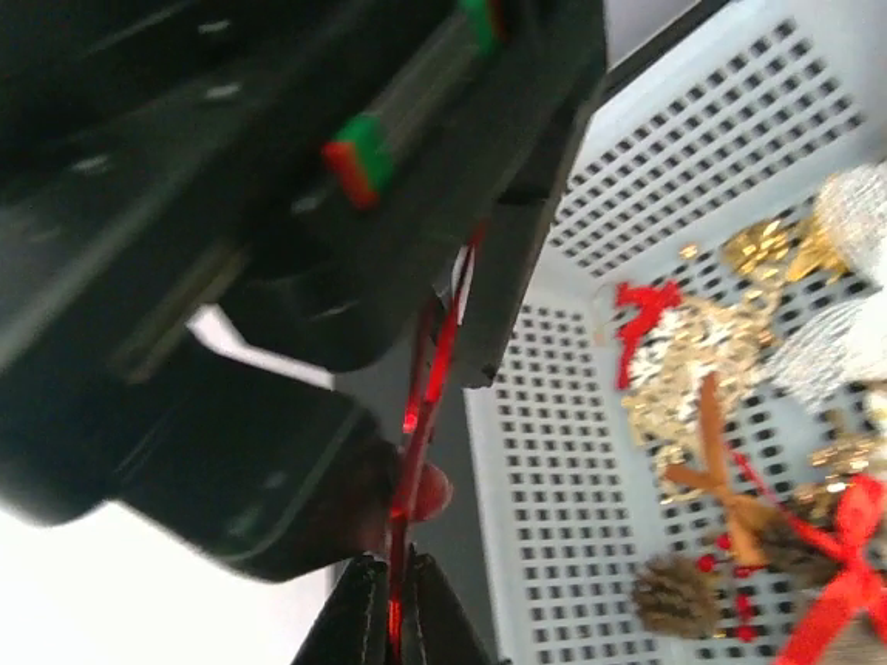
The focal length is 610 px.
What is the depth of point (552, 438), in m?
0.37
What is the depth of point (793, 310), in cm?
32.1
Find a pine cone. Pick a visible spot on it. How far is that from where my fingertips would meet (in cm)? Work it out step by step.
Where the fingertips would meet: at (398, 585), depth ≈ 9.6 cm
Pine cone: at (676, 603), depth ≈ 30.9 cm
Ahead = object depth - fingertip depth = 30.9 - 9.6 = 21.3 cm
Right of the fingertips ≈ 14.3 cm
Down from the fingertips ≈ 8.4 cm
Straight-line distance = sqrt(ahead^2 + right^2 + down^2) = sqrt(21.3^2 + 14.3^2 + 8.4^2) = 27.0 cm
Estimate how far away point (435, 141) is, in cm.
6.0
